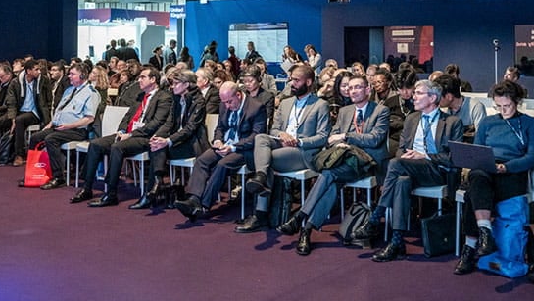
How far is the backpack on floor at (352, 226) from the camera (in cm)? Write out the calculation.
Edge pixels: (358, 201), (358, 245)
Actual size ≈ 33.4 cm
Size in pixels = 245 - 201 = 44 px
Focal length ≈ 680 px
Depth = focal length * actual size / size in pixels = 680 * 33.4 / 44 = 516.2 cm
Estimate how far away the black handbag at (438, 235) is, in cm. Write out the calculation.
Edge pixels: (437, 214), (437, 256)
Actual size ≈ 30.3 cm
Size in pixels = 256 - 214 = 42 px
Depth = focal length * actual size / size in pixels = 680 * 30.3 / 42 = 490.6 cm
